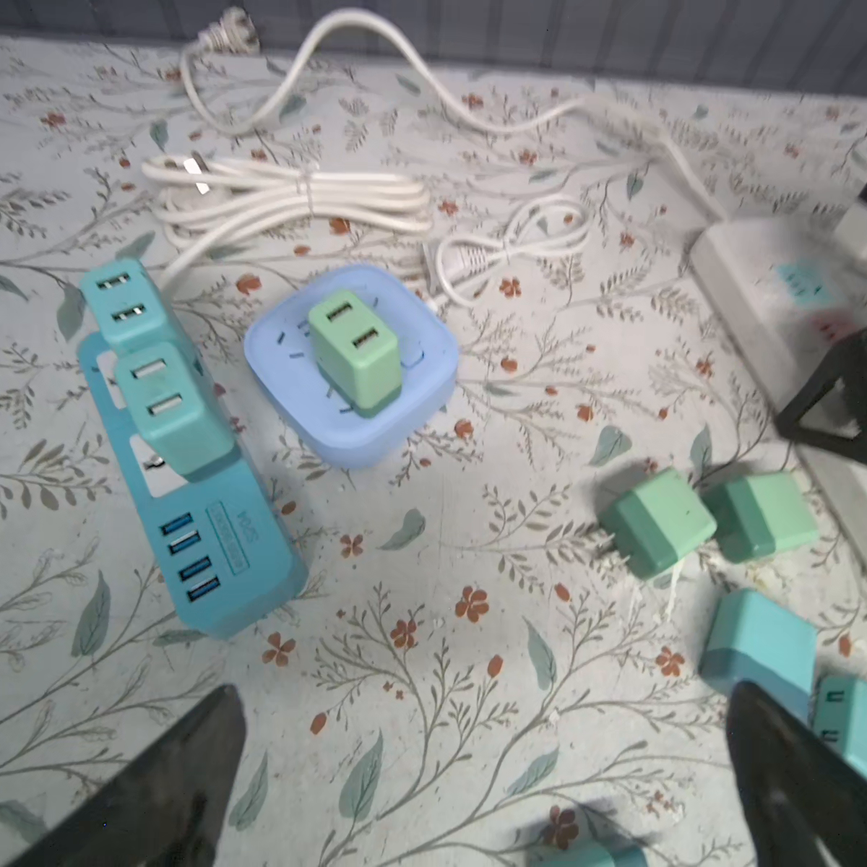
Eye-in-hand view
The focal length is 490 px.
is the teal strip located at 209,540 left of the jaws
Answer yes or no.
yes

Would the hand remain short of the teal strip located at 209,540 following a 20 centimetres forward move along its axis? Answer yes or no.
no

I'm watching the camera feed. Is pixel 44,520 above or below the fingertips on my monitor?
above

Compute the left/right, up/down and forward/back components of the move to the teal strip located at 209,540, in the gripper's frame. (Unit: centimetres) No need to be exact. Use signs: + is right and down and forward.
-12, 5, 11

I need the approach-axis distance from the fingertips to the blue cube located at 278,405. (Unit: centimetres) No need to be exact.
18

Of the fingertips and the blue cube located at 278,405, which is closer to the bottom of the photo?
the fingertips

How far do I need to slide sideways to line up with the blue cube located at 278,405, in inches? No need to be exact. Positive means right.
-4

